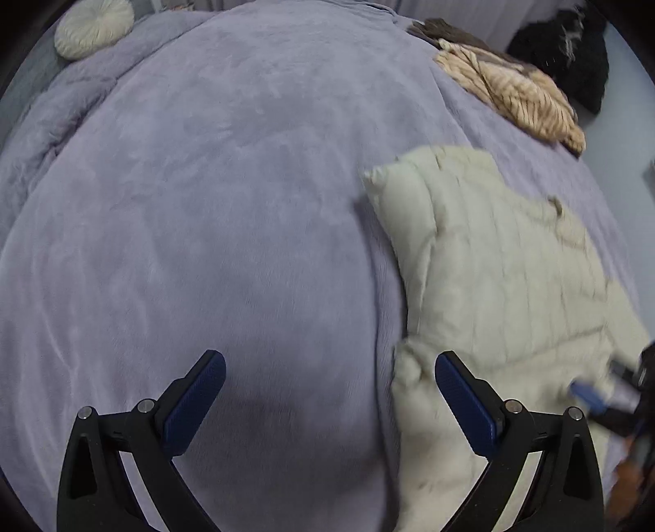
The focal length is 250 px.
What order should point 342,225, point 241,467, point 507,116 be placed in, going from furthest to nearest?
point 507,116 > point 342,225 > point 241,467

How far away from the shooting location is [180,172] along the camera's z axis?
0.608 ft

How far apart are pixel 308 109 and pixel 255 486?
33.9cm

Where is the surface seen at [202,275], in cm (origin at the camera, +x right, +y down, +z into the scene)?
(-8.8, -0.2, 15.9)

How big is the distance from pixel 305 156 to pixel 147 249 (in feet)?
0.509

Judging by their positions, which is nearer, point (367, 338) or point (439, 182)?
point (367, 338)

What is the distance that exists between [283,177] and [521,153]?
0.418 meters

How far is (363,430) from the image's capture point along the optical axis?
0.470 ft

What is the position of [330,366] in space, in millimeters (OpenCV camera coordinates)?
(0, 56, 155)

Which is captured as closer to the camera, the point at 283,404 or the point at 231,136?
the point at 283,404

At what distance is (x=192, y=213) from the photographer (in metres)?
0.174

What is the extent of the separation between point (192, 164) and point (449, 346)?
25.7 centimetres

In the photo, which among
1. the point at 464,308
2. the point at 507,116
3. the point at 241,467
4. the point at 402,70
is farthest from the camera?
the point at 507,116

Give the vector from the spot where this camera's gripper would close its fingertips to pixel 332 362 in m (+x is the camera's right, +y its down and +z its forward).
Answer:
(0.002, 0.019, 0.026)

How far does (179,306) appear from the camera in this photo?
149 millimetres

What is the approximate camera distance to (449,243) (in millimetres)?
184

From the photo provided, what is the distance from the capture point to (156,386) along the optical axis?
0.415 ft

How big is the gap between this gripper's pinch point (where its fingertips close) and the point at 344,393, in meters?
0.045

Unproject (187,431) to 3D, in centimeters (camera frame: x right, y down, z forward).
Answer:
(-4.9, 5.3, 6.5)

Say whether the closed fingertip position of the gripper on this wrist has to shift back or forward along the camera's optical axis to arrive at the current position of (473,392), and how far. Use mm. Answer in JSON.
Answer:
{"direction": "back", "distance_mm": 59}

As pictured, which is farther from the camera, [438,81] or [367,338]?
[438,81]

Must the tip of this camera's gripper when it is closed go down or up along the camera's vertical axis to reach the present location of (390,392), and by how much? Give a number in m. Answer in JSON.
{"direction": "down", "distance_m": 0.041}

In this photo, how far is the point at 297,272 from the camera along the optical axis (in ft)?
0.562

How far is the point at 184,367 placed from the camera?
0.136m

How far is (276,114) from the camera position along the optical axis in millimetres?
222

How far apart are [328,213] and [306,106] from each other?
147 millimetres

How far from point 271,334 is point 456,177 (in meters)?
0.212
